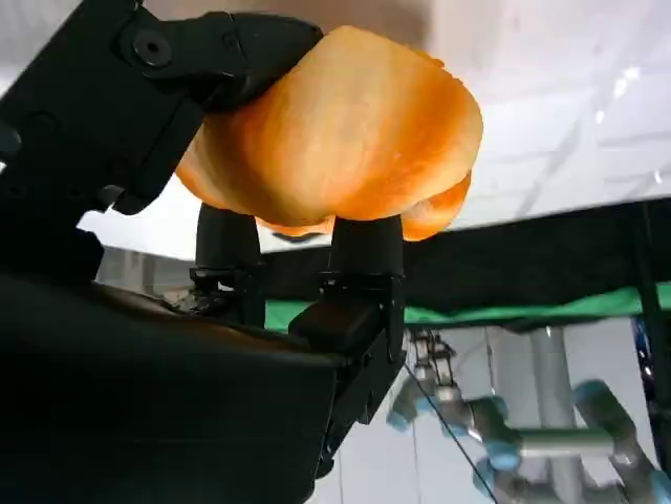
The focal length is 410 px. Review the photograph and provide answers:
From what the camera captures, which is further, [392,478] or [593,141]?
[392,478]

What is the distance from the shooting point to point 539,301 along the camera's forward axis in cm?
78.0

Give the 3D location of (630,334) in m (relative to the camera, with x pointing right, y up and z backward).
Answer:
(1.129, -0.303, -1.559)

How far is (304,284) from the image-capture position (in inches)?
33.40

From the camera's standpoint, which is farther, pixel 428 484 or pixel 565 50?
pixel 428 484

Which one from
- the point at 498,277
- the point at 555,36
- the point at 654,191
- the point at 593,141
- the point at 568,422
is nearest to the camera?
the point at 555,36

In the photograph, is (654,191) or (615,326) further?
(615,326)

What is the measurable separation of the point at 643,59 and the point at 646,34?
20 mm

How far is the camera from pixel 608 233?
728mm

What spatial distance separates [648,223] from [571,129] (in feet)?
1.908

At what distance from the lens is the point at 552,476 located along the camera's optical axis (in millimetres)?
1362

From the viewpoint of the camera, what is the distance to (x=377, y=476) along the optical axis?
165.4 centimetres

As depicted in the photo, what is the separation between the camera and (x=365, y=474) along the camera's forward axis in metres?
1.665

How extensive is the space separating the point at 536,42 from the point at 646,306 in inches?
27.04

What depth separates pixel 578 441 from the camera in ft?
3.904

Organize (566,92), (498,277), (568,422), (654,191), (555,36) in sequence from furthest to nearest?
(568,422)
(498,277)
(654,191)
(566,92)
(555,36)

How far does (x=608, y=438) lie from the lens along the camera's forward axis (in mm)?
1203

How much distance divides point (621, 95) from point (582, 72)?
0.039m

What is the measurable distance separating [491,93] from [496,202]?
0.206m

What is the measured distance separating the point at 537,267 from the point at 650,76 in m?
0.653

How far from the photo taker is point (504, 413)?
1.258 m

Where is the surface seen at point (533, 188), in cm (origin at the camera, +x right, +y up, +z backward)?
(16.6, 5.6, -34.4)

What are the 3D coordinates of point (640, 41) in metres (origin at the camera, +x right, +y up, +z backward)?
(0.117, 0.082, -0.157)
